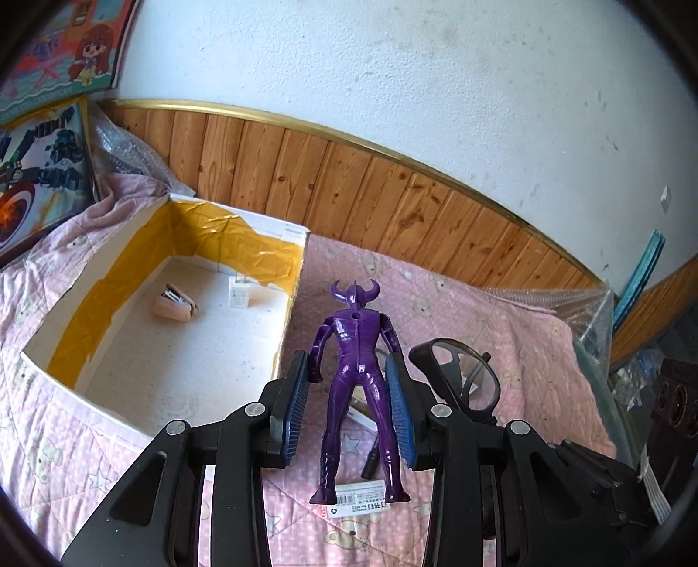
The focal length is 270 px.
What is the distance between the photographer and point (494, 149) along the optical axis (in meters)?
0.460

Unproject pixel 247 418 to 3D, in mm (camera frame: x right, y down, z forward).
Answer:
(-29, 39, 71)

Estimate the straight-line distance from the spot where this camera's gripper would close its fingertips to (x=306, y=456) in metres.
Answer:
0.188

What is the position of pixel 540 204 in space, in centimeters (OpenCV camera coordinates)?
(49.0, -21.3, 52.2)

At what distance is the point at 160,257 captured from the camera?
34.5 centimetres

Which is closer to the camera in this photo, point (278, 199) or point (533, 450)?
point (533, 450)

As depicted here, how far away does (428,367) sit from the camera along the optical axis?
156 millimetres

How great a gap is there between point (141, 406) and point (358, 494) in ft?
0.808

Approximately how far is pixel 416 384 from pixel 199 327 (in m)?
0.311

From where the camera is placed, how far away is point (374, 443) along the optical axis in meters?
0.274

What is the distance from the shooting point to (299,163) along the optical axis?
0.503 m

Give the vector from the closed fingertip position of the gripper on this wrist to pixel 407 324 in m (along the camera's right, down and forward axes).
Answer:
(0.110, 0.027, 0.338)

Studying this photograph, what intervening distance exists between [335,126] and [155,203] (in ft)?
1.175

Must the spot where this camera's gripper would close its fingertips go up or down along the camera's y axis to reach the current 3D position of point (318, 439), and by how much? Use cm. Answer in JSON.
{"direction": "down", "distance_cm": 13.2}

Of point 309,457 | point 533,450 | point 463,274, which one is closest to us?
point 533,450

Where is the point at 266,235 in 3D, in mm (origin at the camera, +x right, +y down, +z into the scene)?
(-111, -75, 363)

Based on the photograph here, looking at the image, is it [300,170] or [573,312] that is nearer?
[300,170]

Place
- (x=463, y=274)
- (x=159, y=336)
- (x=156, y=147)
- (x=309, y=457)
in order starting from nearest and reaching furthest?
(x=309, y=457), (x=159, y=336), (x=156, y=147), (x=463, y=274)

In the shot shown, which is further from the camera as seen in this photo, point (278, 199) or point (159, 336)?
point (278, 199)

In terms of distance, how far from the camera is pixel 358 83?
1.315 feet

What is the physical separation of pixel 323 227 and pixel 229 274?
10.29 inches

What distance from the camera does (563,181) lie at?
473mm

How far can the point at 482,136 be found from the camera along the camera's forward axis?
1.464 ft

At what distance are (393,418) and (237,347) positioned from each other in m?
0.272

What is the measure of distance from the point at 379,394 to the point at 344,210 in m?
0.507

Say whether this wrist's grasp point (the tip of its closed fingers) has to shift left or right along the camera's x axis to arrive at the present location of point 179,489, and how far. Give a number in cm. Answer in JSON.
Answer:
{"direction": "left", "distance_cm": 4.0}

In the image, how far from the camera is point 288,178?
1.714 ft
